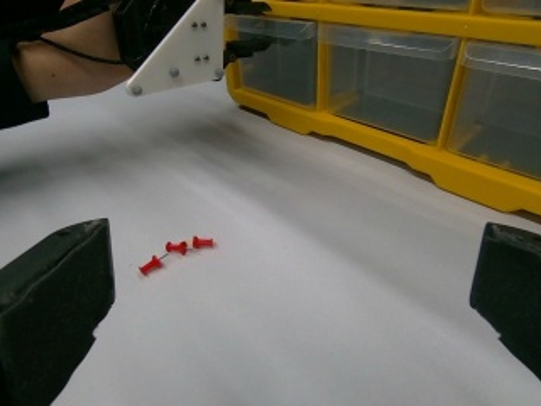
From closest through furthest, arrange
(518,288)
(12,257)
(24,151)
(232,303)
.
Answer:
(518,288)
(232,303)
(12,257)
(24,151)

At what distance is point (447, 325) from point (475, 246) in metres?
0.069

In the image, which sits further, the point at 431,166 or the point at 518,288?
the point at 431,166

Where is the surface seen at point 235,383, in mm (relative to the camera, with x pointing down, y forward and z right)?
(87, 176, -17)

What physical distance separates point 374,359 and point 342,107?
0.232 meters

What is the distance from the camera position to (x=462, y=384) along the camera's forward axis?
16.9 cm

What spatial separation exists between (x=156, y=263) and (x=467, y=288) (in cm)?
18.9

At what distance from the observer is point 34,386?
0.060 m

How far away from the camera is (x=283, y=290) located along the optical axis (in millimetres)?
220

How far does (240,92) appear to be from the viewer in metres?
0.423

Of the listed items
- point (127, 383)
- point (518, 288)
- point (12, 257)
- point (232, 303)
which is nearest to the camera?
point (518, 288)

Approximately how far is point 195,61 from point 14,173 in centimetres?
24.0

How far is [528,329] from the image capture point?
0.081 m

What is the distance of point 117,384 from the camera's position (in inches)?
7.00

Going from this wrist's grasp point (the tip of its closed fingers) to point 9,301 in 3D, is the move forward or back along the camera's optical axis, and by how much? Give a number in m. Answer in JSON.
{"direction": "back", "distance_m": 0.058}

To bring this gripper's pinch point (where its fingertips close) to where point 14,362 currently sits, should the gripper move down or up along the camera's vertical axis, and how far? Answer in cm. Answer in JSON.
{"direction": "down", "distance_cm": 1.8}

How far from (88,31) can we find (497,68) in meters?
0.296

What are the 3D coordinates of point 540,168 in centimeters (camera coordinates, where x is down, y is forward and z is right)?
(-2.3, 24.5, 17.5)

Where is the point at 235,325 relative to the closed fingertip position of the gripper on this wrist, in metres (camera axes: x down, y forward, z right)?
(0.061, 0.089, -0.023)

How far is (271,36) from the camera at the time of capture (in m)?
0.359

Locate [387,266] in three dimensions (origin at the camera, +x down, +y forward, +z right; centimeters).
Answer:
(3.9, 22.9, 7.2)

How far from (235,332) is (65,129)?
37.4cm

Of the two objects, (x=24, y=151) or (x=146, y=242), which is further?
(x=24, y=151)

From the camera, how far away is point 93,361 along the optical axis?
18.9cm

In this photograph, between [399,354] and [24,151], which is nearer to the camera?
[399,354]

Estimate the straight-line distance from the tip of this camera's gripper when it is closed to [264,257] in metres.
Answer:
0.133

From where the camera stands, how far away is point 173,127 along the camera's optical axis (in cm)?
41.9
